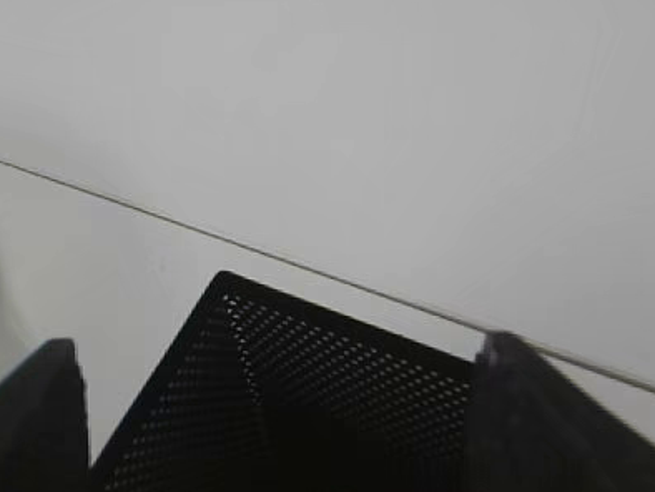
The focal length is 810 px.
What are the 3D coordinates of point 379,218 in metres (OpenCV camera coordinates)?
(0.020, -0.011, 0.316)

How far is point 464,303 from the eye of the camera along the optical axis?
290 millimetres

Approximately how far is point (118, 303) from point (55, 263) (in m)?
0.035

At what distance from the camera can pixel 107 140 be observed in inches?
13.84

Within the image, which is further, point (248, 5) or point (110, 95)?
point (248, 5)

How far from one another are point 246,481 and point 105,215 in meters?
0.148

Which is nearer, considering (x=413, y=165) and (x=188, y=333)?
(x=188, y=333)

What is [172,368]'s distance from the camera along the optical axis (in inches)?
6.51

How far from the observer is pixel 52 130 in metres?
0.359

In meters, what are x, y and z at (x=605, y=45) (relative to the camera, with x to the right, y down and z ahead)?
(0.123, -0.089, 0.364)

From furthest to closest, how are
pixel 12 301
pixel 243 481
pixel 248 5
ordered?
pixel 248 5, pixel 12 301, pixel 243 481

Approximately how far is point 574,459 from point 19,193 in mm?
299

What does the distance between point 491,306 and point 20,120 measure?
0.737 ft

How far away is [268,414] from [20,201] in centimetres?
17.8

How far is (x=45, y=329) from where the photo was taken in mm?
297

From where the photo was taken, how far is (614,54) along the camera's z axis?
36.1cm

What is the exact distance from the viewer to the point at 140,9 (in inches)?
15.98

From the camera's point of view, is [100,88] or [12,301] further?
[100,88]

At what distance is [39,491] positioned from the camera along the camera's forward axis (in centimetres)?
9.8

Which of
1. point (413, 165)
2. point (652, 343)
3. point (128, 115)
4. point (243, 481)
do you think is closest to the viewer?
point (243, 481)

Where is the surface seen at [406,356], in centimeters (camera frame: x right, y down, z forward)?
(1.5, 2.2, 16.3)

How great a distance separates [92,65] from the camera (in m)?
0.383

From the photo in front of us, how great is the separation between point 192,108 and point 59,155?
0.202ft
